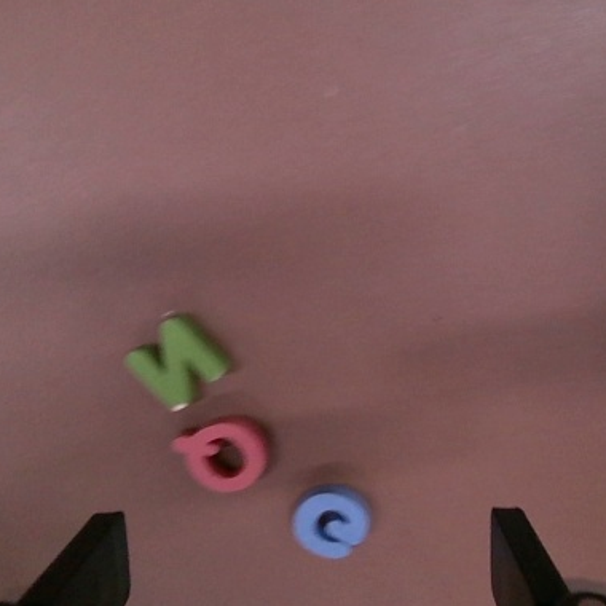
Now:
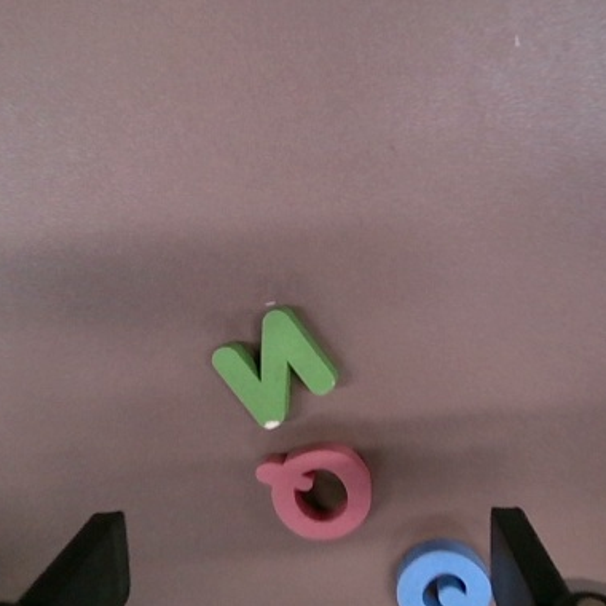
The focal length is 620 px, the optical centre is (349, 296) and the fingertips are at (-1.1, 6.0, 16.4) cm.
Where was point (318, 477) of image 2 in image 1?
[222, 444]
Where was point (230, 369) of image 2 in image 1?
[141, 367]
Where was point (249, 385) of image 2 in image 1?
[157, 378]
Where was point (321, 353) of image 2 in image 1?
[212, 349]
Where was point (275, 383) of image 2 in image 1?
[178, 375]
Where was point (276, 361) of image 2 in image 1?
[177, 358]
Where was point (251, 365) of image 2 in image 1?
[156, 364]
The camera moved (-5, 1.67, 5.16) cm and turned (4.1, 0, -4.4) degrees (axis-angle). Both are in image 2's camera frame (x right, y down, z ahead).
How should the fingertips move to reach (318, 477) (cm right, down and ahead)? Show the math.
In image 1: (222, 444)
Lens distortion: small
With the camera's turn undone = (222, 444) rotated by (-4.1, 0, 4.4) degrees = (207, 481)
Disparity in x = 207 - 318 = -111 px
Pixels from centre = 207 - 349 = -142 px
Depth = (focal length × move right - pixels from centre × move ahead) / disparity = (620 × (-5) - (-142) × 5.16) / (-111) = (-3100 - (-732.72)) / (-111) = -2367.28 / (-111) = 21.3 cm
Right of the camera = (x - centre x) × depth / focal length = (318 - 349) × 21.3 / 620 = -1.1 cm
Down from the camera = (y - centre y) × depth / focal length = (477 - 296) × 21.3 / 620 = 6.2 cm
From the fingertips = (right, down, depth) - fingertips = (-1.1, 6.2, 21.3) - (-1.1, 6.0, 16.4) = (0.0, 0.2, 4.9) cm
Between the fingers? no
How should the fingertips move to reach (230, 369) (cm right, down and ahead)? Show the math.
In image 1: (141, 367)
Lens distortion: small
With the camera's turn undone = (141, 367) rotated by (-4.1, 0, 4.4) degrees = (132, 396)
Disparity in x = 132 - 230 = -98 px
Pixels from centre = 132 - 349 = -217 px
Depth = (focal length × move right - pixels from centre × move ahead) / disparity = (620 × (-5) - (-217) × 5.16) / (-98) = (-3100 - (-1119.72)) / (-98) = -1980.28 / (-98) = 20.2 cm
Right of the camera = (x - centre x) × depth / focal length = (230 - 349) × 20.2 / 620 = -3.9 cm
Down from the camera = (y - centre y) × depth / focal length = (369 - 296) × 20.2 / 620 = 2.4 cm
From the fingertips = (right, down, depth) - fingertips = (-3.9, 2.4, 20.2) - (-1.1, 6.0, 16.4) = (-2.8, -3.6, 3.8) cm
Between the fingers? no
